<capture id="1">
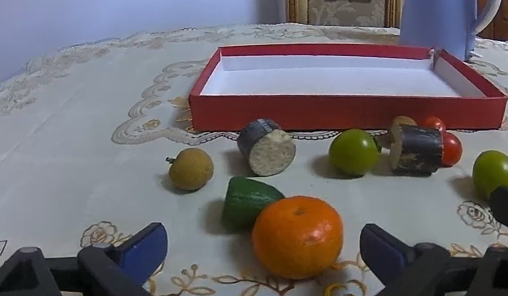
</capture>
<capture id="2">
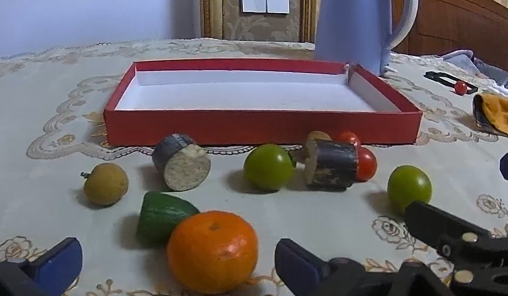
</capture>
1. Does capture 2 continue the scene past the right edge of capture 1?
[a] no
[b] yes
b
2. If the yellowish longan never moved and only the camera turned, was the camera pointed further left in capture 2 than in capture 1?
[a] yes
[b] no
b
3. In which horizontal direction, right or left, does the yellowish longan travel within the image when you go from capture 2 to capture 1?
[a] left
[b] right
b
